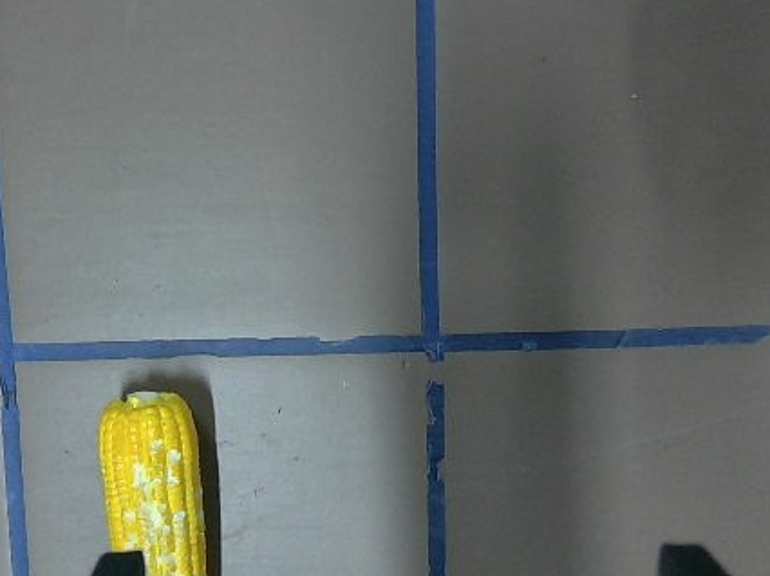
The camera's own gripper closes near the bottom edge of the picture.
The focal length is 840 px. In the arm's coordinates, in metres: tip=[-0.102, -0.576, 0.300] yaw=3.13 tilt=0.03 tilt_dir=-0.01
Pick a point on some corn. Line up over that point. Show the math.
Corn: at (159, 537)
Where the gripper would land: (369, 315)
Offset right in the picture ≈ -0.107 m
Offset up in the picture ≈ -0.105 m
Picture right, in the arm's axes = (cos(yaw), sin(yaw)) = (cos(3.13), sin(3.13)) = (-1.000, 0.012)
Picture up, in the arm's axes = (-sin(yaw), cos(yaw)) = (-0.012, -1.000)
Move = offset right × picture right + offset up × picture up = -0.107 × (-1.000, 0.012) + (-0.105) × (-0.012, -1.000) = (0.108, 0.104) m
Target = tip + move = (-0.102, -0.576) + (0.108, 0.104) = (0.006, -0.472) m
Length of the move = √(0.108² + 0.104²) = 0.150 m
Already lined up (within 0.02 m)? 0.150 ≥ 0.02, so no
